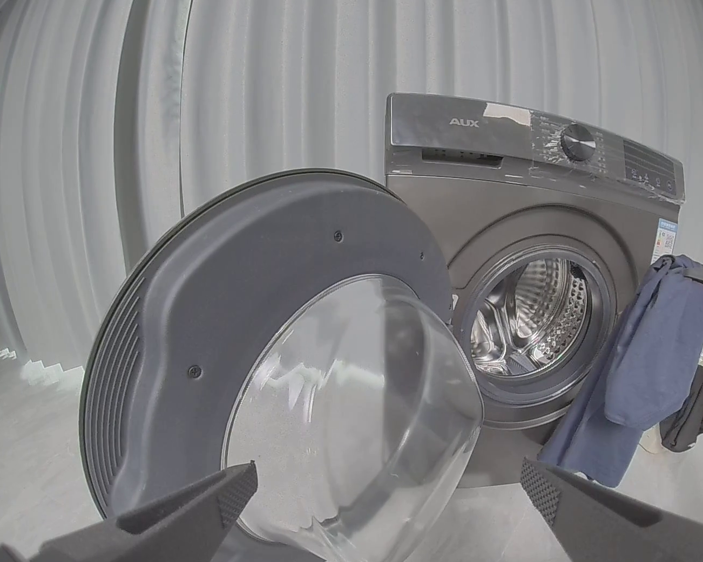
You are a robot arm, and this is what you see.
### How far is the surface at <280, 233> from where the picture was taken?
6.6 in

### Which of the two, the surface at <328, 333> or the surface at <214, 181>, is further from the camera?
the surface at <214, 181>

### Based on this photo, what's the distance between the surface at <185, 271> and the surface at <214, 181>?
38.9 in

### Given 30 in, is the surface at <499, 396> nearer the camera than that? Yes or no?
yes

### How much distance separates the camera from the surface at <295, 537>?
6.4 in

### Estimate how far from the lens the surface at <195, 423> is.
5.3 in

